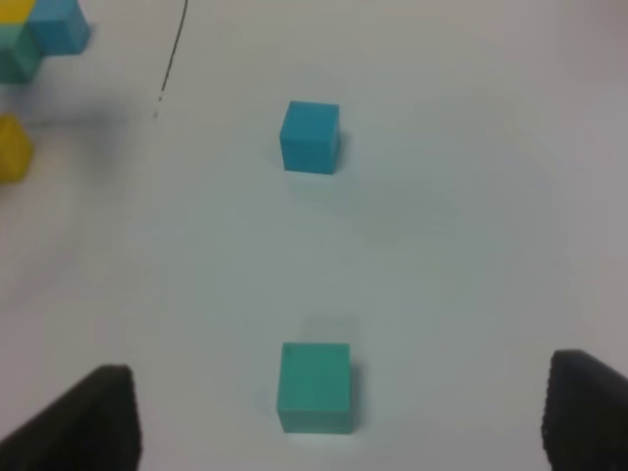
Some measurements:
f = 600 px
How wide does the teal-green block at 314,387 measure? Approximately 3.8 cm.
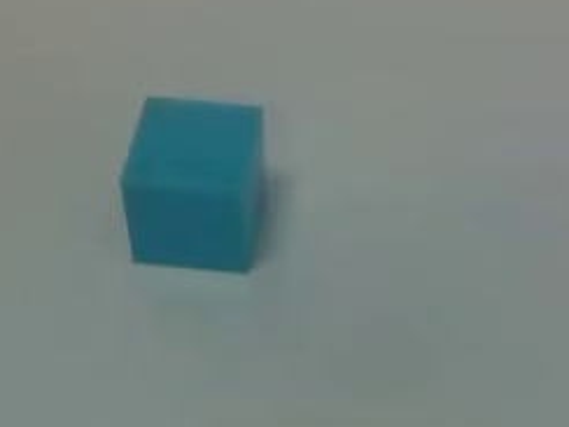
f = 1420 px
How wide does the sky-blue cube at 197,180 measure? Approximately 4.3 cm.
